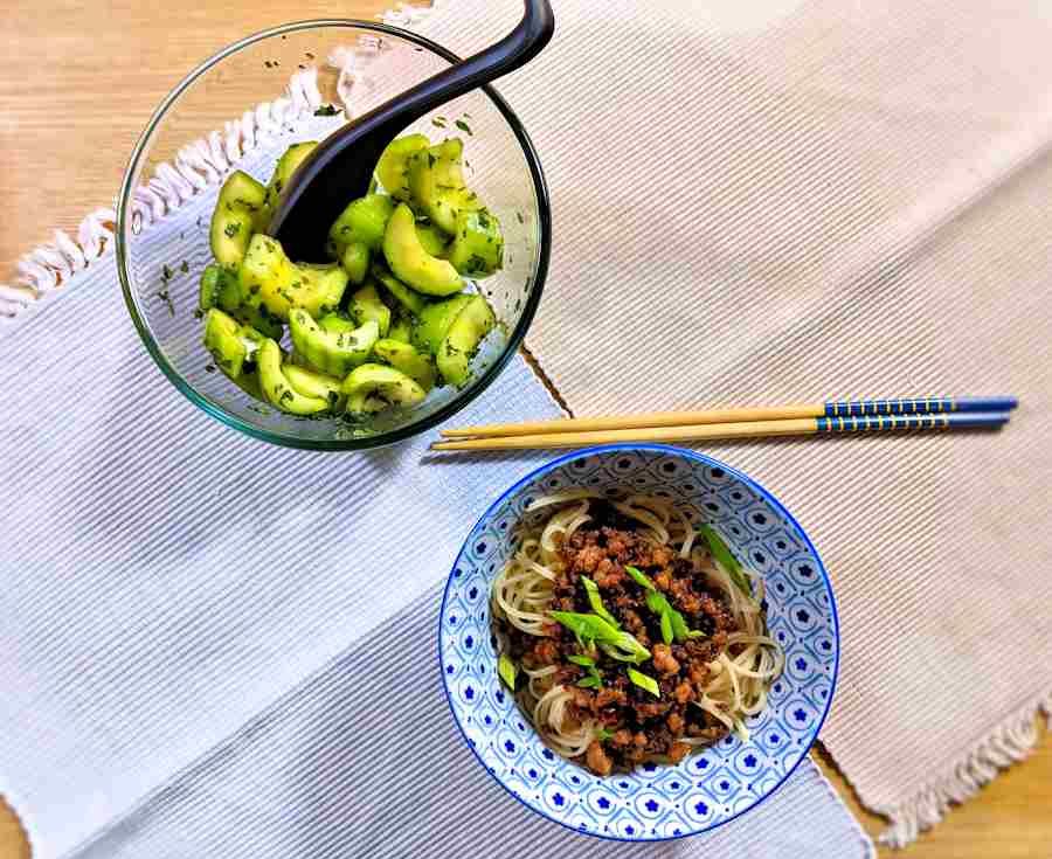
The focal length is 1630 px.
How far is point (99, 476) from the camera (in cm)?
66.0
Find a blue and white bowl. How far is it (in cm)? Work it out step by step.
Location: (708, 768)
Edges: (491, 771), (807, 537)
Size in the image = √((807 − 491)² + (771 − 537)²) = 393 px
Real size ≈ 14.8 cm
Distance from the camera = focal length × real size ÷ size in the image = 1630 × 14.8 ÷ 393 = 61.4 cm
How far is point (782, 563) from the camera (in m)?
0.617
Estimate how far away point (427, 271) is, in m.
0.580
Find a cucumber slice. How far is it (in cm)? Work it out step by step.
Location: (288, 281)
Edges: (241, 267), (341, 297)
Size in the image = √((341 − 241)² + (297 − 267)²) = 104 px
Real size ≈ 3.7 cm
Distance from the camera = focal length × real size ÷ size in the image = 1630 × 3.7 ÷ 104 = 58.0 cm
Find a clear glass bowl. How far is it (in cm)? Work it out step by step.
Location: (187, 206)
Edges: (117, 234), (541, 174)
Size in the image = √((541 − 117)² + (234 − 174)²) = 428 px
Real size ≈ 16.4 cm
Distance from the camera = focal length × real size ÷ size in the image = 1630 × 16.4 ÷ 428 = 62.5 cm
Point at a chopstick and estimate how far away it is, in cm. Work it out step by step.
Location: (731, 430)
Edges: (431, 444), (1006, 416)
Size in the image = √((1006 − 431)² + (444 − 416)²) = 576 px
Real size ≈ 23.2 cm
Distance from the camera = focal length × real size ÷ size in the image = 1630 × 23.2 ÷ 576 = 65.7 cm
